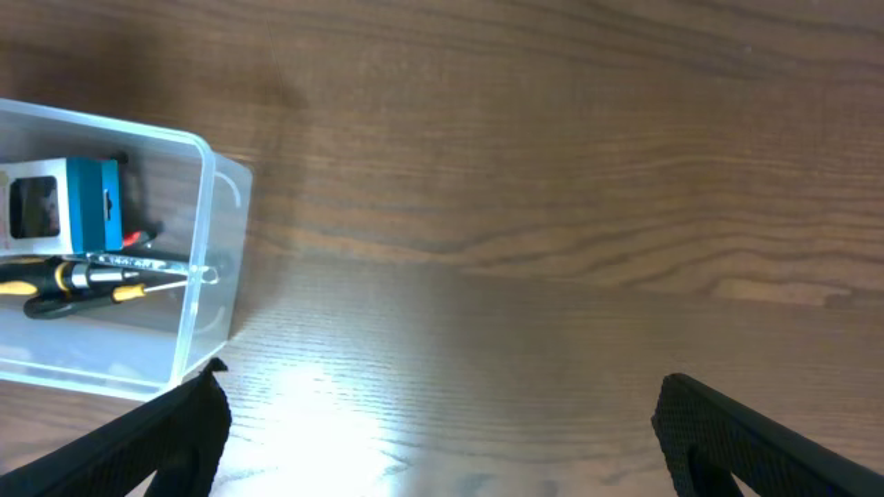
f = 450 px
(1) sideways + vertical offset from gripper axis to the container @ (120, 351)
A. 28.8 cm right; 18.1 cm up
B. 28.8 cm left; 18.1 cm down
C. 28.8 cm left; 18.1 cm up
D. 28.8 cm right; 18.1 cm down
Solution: B. 28.8 cm left; 18.1 cm down
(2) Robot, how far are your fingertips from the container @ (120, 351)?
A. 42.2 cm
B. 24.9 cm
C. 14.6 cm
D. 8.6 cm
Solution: A. 42.2 cm
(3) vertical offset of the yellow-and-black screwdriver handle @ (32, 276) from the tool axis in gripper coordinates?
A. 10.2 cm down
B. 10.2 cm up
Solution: A. 10.2 cm down
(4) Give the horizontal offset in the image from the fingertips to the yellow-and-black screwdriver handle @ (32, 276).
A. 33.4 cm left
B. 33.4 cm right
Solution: A. 33.4 cm left
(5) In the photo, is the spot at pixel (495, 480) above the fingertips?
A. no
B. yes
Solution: A. no
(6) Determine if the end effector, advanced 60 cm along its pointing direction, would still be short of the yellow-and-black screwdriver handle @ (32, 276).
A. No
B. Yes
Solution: A. No
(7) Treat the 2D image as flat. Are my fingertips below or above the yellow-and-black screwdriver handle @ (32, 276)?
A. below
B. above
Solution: A. below
